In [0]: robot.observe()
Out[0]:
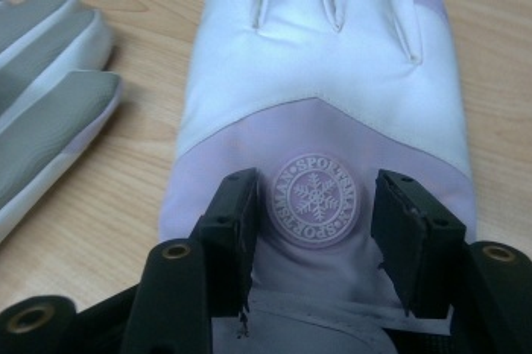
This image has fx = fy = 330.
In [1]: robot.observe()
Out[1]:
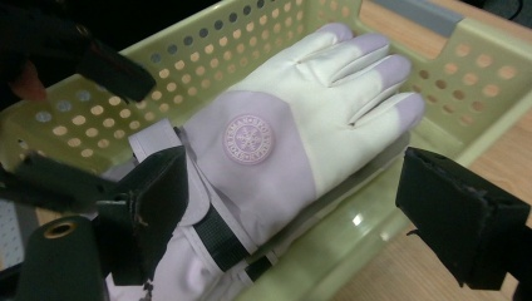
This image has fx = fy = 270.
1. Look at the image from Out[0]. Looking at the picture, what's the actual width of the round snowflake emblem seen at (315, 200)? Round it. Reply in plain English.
A grasp on the round snowflake emblem seen at (315, 200) requires a jaw opening of about 1 inch.
